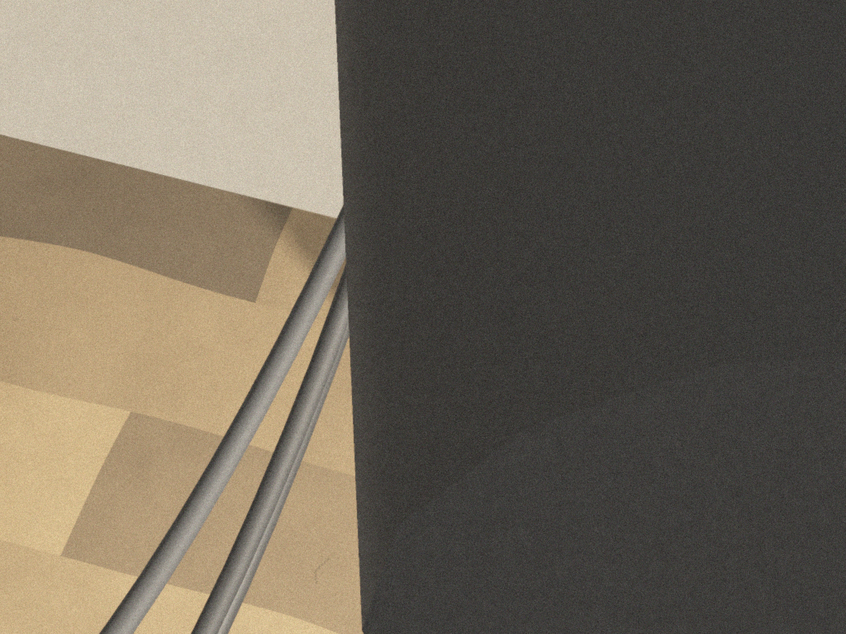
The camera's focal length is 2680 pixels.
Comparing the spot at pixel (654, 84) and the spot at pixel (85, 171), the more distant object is the spot at pixel (85, 171).
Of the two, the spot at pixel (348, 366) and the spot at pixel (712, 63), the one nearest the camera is the spot at pixel (712, 63).
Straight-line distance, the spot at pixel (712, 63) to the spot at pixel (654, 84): 6 mm.
